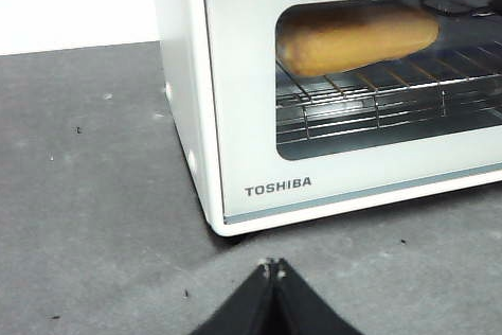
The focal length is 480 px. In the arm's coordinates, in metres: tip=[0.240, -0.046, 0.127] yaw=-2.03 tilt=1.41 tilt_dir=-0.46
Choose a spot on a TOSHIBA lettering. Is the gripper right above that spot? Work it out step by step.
TOSHIBA lettering: at (279, 187)
Where the gripper would land: below the image
Error right in the image ≈ 0.001 m
Error up in the image ≈ 0.160 m
Image right, in the arm's axes = (cos(yaw), sin(yaw)) = (cos(-2.03), sin(-2.03)) = (-0.443, -0.896)
Image up, in the arm's axes = (-sin(yaw), cos(yaw)) = (0.896, -0.443)
Move = error right × image right + error up × image up = 0.001 × (-0.443, -0.896) + 0.160 × (0.896, -0.443) = (0.143, -0.072) m
Goal = tip + move = (0.240, -0.046) + (0.143, -0.072) = (0.383, -0.118) m
Length of the move = √(0.143² + (-0.072)²) = 0.160 m
Lined up (within 0.02 m)? 0.160 ≥ 0.02, so no
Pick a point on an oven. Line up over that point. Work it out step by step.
Oven: at (245, 83)
Where the gripper would land: below the image
Error right in the image ≈ -0.016 m
Error up in the image ≈ 0.149 m
Image right, in the arm's axes = (cos(yaw), sin(yaw)) = (cos(-2.03), sin(-2.03)) = (-0.443, -0.896)
Image up, in the arm's axes = (-sin(yaw), cos(yaw)) = (0.896, -0.443)
Move = error right × image right + error up × image up = -0.016 × (-0.443, -0.896) + 0.149 × (0.896, -0.443) = (0.141, -0.052) m
Goal = tip + move = (0.240, -0.046) + (0.141, -0.052) = (0.381, -0.098) m
Length of the move = √(0.141² + (-0.052)²) = 0.150 m
Already lined up (within 0.02 m)? 0.150 ≥ 0.02, so no
